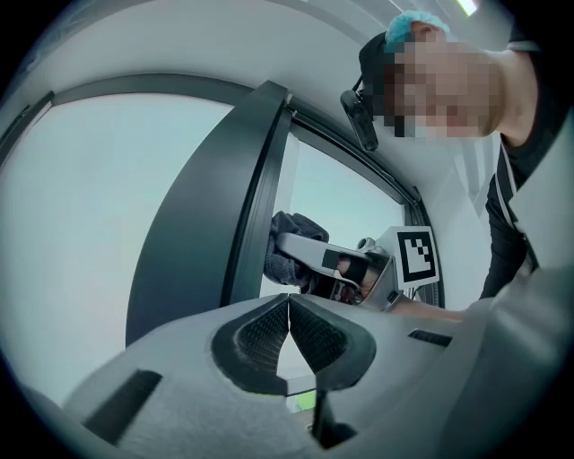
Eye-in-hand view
* **more remote of the surface at (x=221, y=131) and the surface at (x=390, y=309):** the surface at (x=221, y=131)
* **more distant of the surface at (x=303, y=191) / the surface at (x=233, y=161):** the surface at (x=303, y=191)
* **the surface at (x=356, y=177) → the surface at (x=221, y=131) length:** 540 millimetres
* **closer one (the surface at (x=357, y=258), the surface at (x=229, y=153)):** the surface at (x=357, y=258)
* **distance between the surface at (x=233, y=161) and the surface at (x=390, y=309):** 242 millimetres
* **the surface at (x=356, y=177) range from camera:** 522 millimetres
* **est. distance the surface at (x=229, y=153) to the surface at (x=357, y=258):** 195 millimetres
